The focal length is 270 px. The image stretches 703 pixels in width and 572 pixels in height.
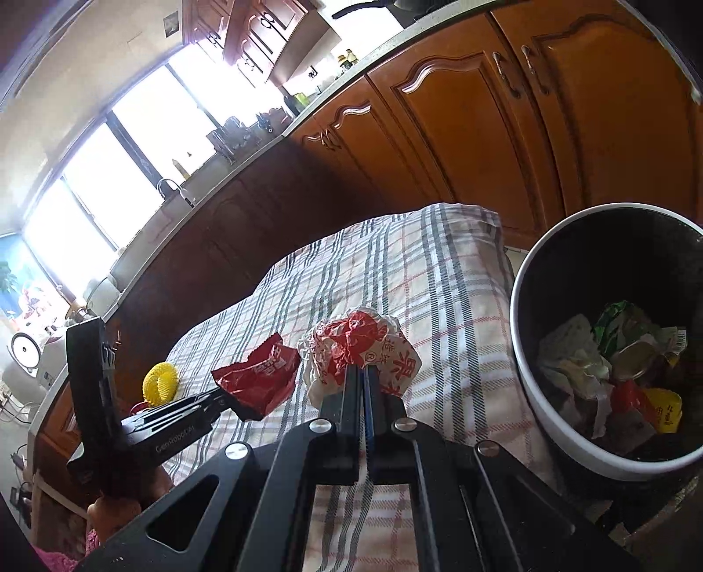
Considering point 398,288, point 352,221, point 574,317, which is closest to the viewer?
point 574,317

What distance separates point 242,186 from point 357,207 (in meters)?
0.68

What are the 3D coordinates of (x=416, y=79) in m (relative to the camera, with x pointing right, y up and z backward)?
(0.157, 0.592, -0.526)

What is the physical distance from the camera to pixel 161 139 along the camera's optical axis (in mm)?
1445

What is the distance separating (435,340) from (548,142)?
0.58 metres

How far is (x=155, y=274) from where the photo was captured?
49.39 inches

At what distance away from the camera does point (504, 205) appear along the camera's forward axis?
688mm

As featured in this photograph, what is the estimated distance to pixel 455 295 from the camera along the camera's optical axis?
0.670ft

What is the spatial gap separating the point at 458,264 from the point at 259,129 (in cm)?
196.2

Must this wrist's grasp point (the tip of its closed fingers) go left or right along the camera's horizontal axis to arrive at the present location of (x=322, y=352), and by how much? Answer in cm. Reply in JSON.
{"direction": "left", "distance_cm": 2.0}

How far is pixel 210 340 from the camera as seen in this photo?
19.91 inches

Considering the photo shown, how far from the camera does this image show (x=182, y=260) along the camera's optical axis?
1.32m

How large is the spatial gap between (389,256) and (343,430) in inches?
9.87

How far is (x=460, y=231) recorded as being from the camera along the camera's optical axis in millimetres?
266

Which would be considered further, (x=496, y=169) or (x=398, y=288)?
(x=496, y=169)

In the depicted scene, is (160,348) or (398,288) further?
(160,348)

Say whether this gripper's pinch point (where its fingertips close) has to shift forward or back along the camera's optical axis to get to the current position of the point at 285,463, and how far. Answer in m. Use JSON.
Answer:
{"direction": "back", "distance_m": 0.068}

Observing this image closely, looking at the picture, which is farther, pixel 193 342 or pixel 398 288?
pixel 193 342

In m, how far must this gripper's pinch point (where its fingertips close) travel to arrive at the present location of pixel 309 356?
0.03

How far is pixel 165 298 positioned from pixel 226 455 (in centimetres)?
167.4

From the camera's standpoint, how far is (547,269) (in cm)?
17.3

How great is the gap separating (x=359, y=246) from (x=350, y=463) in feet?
1.09

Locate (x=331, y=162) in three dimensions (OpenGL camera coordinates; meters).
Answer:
(-0.136, 0.711, -1.242)

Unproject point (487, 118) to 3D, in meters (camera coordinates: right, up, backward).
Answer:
(0.315, 0.447, -0.492)

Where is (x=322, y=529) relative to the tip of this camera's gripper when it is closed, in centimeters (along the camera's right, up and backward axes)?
(-2.5, -11.9, -0.6)

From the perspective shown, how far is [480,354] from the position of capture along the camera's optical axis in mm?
159

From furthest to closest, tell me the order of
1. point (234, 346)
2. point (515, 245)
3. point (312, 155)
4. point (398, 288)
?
point (312, 155) > point (515, 245) > point (234, 346) > point (398, 288)
